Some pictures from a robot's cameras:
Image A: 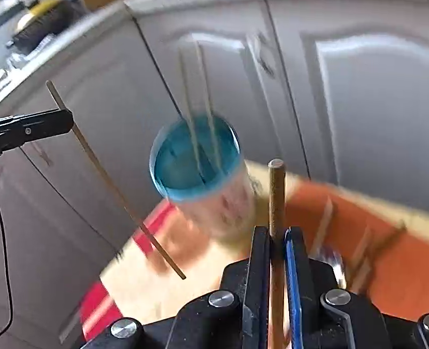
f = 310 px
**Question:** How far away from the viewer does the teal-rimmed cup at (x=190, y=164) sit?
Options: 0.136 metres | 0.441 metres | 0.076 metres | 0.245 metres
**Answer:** 0.441 metres

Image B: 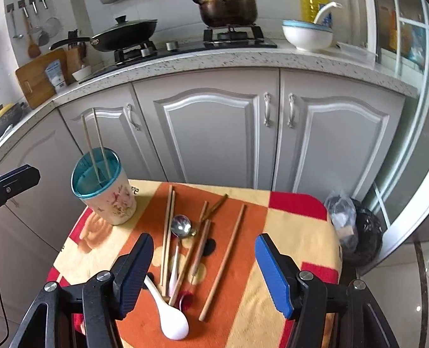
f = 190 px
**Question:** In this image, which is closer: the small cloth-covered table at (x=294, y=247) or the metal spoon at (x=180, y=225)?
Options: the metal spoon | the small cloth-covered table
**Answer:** the small cloth-covered table

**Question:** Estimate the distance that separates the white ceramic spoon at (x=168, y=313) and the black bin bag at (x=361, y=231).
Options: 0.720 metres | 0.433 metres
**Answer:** 0.720 metres

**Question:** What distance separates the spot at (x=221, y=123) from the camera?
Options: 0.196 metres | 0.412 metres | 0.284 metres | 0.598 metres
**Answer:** 0.598 metres

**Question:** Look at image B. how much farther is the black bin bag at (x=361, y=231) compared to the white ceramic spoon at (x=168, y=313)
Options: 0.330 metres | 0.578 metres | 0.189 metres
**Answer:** 0.330 metres

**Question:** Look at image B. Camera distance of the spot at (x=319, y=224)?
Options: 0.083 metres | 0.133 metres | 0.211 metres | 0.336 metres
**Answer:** 0.336 metres

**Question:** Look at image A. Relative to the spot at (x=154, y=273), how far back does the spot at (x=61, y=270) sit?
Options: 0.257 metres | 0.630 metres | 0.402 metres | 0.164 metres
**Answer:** 0.402 metres

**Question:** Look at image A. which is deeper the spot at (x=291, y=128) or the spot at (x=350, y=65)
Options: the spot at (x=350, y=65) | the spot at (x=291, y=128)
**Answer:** the spot at (x=291, y=128)

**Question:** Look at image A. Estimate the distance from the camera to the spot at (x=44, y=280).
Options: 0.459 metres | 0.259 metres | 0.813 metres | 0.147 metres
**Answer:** 0.813 metres

